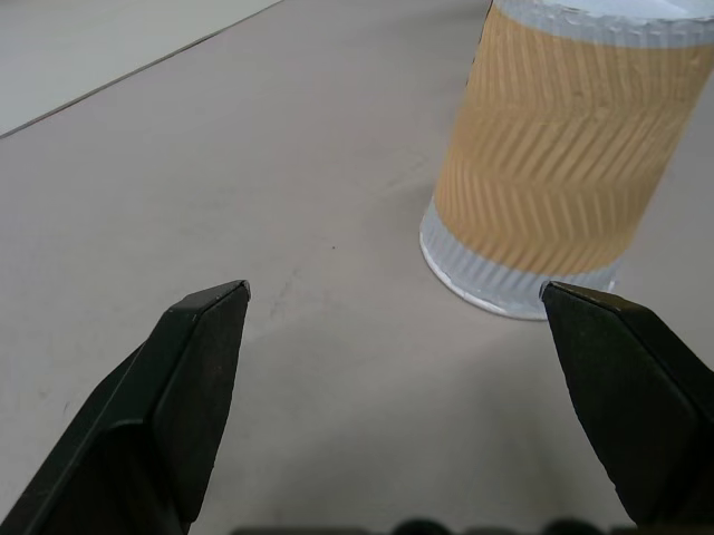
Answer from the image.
how far away is pixel <464, 397> from the camera in this shot
In meters, please. -> 0.111 m.
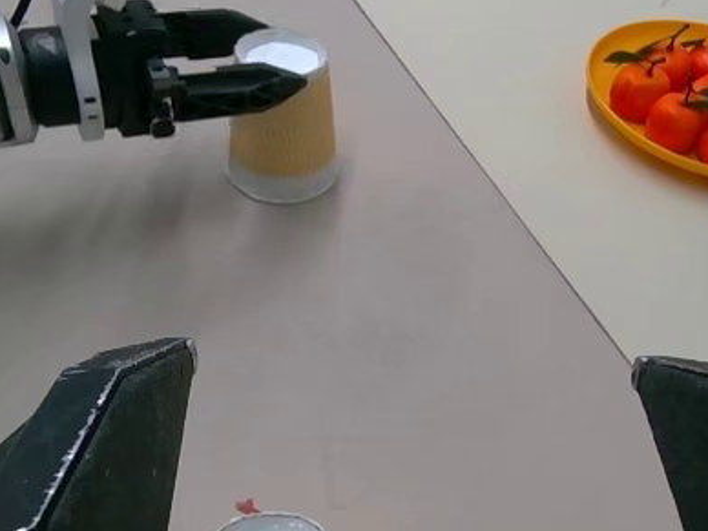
how far away is pixel <506, 106> from the camera in this shot
In meters, please. -> 0.550 m.
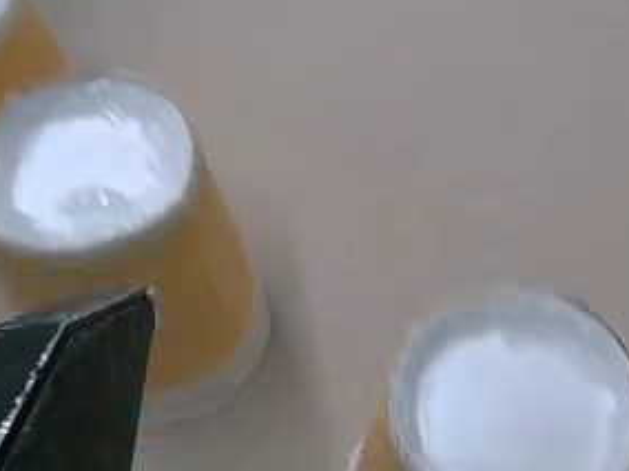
how far away is pixel <273, 284> from the camera in this shot
In meters, please. -> 0.274 m.
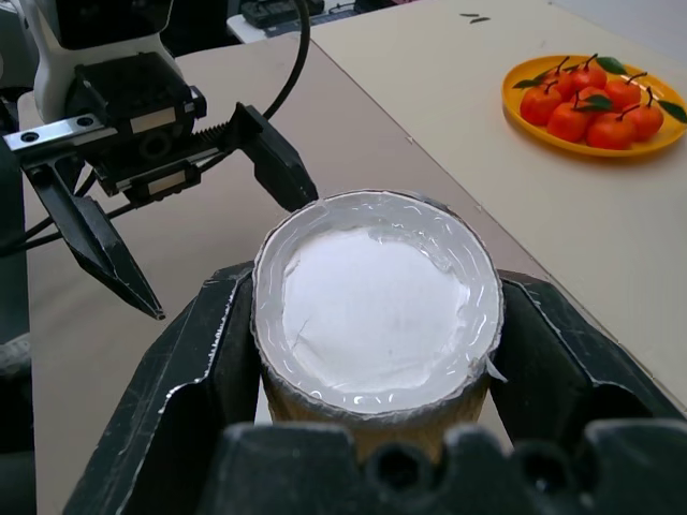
how far away is pixel <493, 337> from the camera in this shot
In meters, please. -> 0.075 m.
